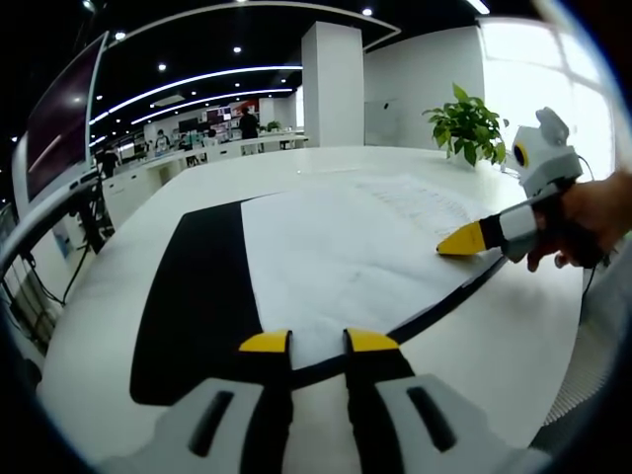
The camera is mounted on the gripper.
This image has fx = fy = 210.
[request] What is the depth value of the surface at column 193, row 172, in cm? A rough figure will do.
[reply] 71 cm
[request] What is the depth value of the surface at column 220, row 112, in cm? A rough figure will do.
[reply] 388 cm
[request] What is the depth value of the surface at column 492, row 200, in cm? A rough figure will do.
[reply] 34 cm
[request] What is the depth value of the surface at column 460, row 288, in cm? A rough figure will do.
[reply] 14 cm
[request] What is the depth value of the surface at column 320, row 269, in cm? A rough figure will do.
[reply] 18 cm
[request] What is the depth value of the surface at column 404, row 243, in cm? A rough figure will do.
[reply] 20 cm
